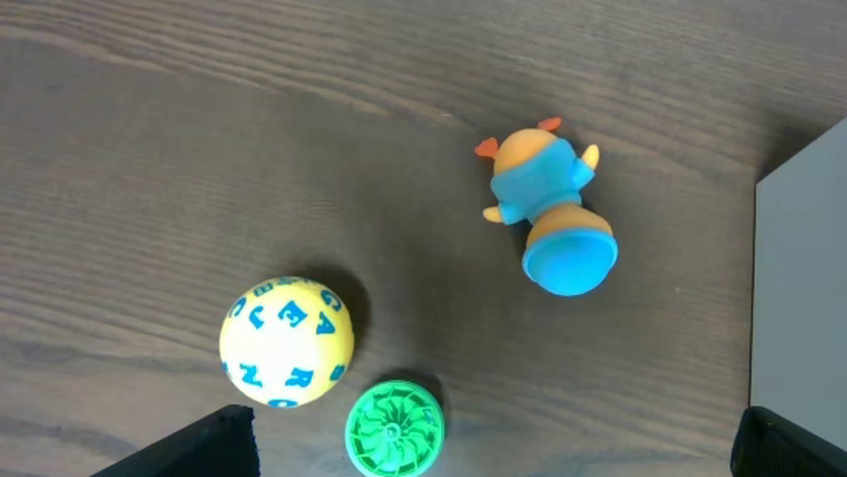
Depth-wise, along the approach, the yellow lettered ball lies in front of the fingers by 4.9 inches.
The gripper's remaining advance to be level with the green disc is 4.8 inches.
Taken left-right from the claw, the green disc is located 1.9 inches left.
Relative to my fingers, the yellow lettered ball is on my left.
